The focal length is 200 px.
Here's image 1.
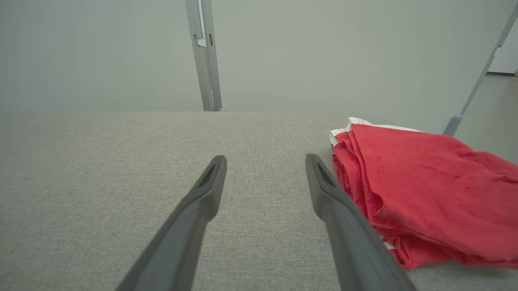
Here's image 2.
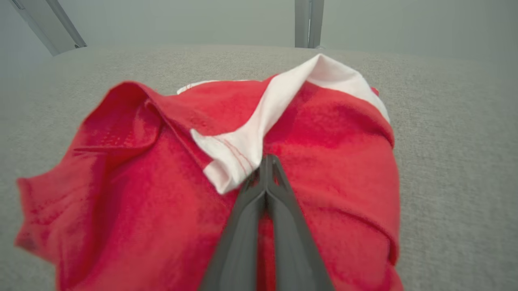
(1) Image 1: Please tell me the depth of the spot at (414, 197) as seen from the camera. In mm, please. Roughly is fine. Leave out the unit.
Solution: 173
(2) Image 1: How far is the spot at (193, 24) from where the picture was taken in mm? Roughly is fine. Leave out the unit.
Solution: 624
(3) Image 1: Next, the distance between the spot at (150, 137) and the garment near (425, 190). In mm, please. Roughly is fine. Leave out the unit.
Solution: 380
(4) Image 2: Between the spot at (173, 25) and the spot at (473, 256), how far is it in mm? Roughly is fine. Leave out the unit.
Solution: 834
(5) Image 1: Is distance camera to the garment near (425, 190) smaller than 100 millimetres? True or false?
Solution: False
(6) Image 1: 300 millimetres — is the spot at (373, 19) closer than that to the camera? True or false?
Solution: False
